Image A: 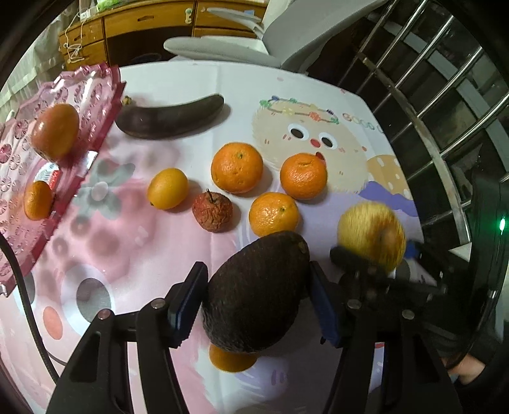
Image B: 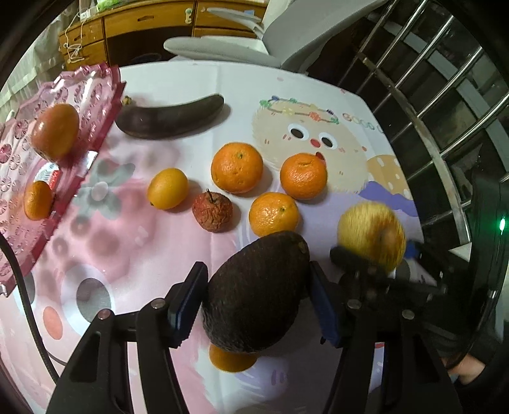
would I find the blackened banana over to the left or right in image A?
left

